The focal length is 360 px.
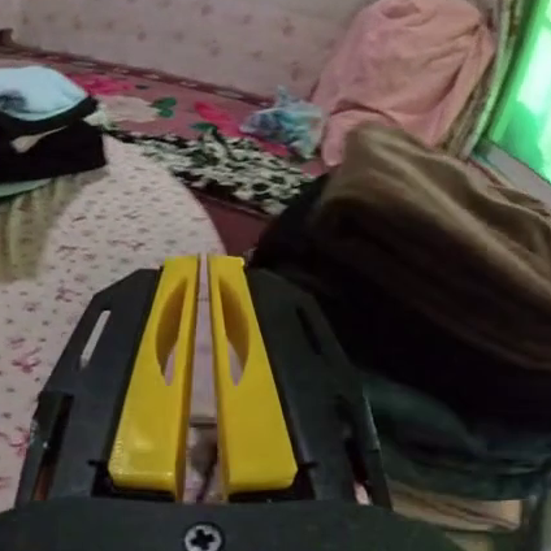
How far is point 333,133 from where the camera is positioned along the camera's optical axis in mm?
1510

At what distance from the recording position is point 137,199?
2.230ft

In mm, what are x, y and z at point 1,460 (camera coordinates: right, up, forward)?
(-239, -176, 245)

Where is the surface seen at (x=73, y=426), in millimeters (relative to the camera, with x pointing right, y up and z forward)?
(-39, -31, 61)

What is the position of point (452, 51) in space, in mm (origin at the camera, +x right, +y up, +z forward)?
(806, 927, 1321)

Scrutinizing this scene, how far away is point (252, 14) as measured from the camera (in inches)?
77.99

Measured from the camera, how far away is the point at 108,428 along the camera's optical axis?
6.3 centimetres

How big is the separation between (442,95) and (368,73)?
345 millimetres

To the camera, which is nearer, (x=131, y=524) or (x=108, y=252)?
(x=131, y=524)

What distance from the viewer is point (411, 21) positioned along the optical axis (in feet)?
4.267

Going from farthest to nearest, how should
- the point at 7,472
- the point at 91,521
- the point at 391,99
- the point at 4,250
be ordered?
the point at 391,99, the point at 4,250, the point at 7,472, the point at 91,521

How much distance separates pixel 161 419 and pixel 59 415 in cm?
2.2

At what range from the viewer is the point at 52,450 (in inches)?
2.26

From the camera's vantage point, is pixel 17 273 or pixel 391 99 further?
pixel 391 99

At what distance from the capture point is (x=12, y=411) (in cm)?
28.5

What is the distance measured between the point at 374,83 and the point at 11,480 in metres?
1.685

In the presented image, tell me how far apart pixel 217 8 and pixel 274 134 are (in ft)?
4.250

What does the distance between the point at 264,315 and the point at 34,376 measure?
356 mm

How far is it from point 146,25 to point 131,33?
4.43 inches

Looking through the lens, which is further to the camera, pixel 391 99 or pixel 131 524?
pixel 391 99

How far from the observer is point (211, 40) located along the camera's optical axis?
6.719 ft

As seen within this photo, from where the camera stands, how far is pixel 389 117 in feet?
4.717

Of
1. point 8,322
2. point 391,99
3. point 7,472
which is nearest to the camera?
point 7,472
